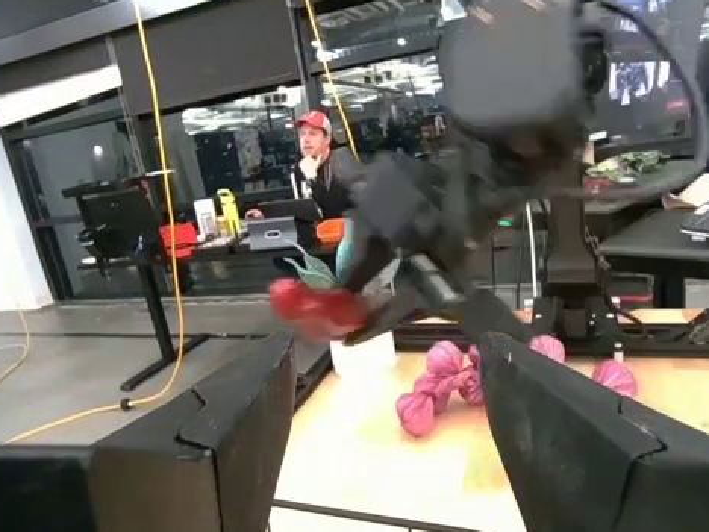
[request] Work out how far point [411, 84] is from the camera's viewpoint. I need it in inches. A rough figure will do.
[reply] 147 inches
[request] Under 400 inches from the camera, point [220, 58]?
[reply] yes
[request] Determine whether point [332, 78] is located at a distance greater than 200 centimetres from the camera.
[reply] yes
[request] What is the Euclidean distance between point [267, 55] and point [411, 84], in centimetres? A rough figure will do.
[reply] 117 centimetres
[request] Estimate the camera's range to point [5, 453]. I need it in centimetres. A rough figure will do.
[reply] 4 centimetres
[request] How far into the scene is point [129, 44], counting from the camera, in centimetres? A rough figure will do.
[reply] 418 centimetres
